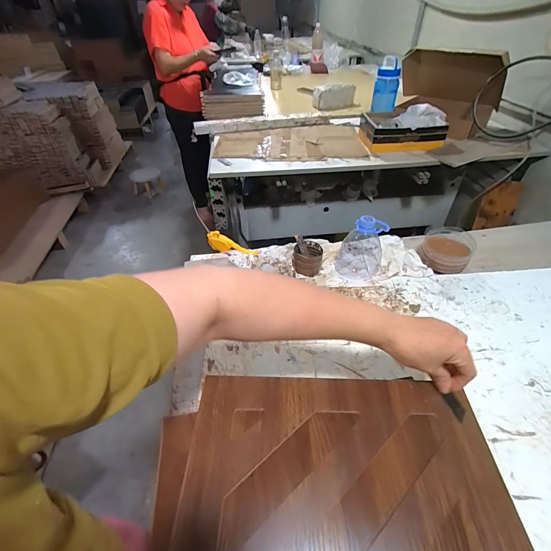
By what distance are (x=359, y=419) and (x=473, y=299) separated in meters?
0.429

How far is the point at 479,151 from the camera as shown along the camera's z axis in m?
1.235

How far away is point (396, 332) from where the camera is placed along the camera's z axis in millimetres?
337

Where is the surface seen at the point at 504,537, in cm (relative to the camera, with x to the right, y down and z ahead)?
(21.3, 24.4, 28.6)

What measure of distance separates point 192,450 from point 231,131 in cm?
152.9

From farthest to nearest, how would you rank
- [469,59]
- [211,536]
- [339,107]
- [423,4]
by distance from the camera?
[423,4] > [339,107] > [469,59] > [211,536]

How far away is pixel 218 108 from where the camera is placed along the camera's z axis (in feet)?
5.488

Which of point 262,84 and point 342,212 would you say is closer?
point 342,212

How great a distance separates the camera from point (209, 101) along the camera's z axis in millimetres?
1690

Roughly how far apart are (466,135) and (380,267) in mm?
1047

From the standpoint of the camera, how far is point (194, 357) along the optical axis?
55.2cm

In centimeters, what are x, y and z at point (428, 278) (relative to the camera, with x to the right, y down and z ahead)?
(33.9, 0.6, 67.8)

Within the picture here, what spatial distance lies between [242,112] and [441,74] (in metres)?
0.982

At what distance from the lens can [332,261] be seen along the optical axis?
738 mm

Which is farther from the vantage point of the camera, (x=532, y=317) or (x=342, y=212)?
(x=342, y=212)

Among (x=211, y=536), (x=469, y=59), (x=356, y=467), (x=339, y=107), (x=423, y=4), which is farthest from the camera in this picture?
(x=423, y=4)

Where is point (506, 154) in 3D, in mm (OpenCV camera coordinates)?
(954, -501, 1265)

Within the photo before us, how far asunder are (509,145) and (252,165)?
1.077 m

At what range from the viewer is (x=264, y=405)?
0.375 meters

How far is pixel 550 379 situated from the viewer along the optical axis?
502 mm

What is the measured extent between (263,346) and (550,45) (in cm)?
156.9

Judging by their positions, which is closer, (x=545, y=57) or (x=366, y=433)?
(x=366, y=433)

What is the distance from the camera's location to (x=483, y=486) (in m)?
0.314
